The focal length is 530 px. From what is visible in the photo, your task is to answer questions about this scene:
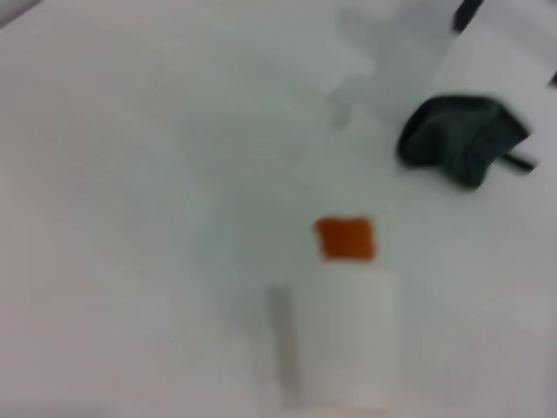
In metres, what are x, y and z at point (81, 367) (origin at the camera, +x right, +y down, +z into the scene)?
(-0.114, 0.093, 0.318)

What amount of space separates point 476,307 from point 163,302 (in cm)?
23.2

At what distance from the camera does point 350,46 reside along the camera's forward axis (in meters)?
0.537

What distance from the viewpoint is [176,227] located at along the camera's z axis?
0.381m

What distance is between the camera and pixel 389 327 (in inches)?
14.57

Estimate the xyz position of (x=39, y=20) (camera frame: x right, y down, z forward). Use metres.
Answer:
(-0.199, -0.163, 0.457)

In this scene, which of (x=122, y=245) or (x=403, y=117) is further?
(x=403, y=117)

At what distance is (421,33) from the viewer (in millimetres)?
576

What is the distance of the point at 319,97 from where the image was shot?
0.486m

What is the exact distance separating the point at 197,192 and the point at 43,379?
0.535 ft

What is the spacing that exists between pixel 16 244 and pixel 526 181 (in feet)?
1.393

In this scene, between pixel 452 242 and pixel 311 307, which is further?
pixel 452 242

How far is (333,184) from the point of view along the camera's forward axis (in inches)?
17.15

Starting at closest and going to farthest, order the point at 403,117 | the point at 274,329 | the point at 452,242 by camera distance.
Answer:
1. the point at 274,329
2. the point at 452,242
3. the point at 403,117

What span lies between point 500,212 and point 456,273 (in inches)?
3.33

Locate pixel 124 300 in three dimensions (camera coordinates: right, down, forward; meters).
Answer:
(-0.096, 0.058, 0.345)

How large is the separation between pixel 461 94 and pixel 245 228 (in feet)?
0.920

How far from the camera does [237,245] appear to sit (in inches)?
15.15

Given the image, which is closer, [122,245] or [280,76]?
[122,245]

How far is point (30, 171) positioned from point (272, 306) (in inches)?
7.69

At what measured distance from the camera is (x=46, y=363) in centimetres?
31.5

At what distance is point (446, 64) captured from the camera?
0.556m

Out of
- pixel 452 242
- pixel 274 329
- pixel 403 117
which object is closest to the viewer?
pixel 274 329
